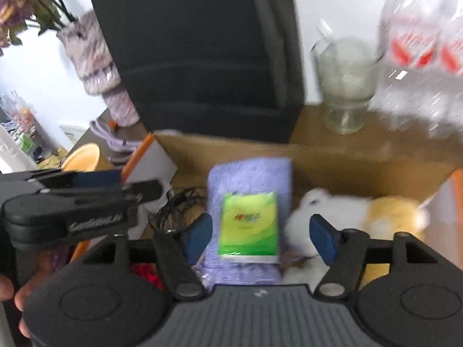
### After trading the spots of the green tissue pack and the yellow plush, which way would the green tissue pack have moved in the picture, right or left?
Right.

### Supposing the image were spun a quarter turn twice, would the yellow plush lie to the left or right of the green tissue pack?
Left.

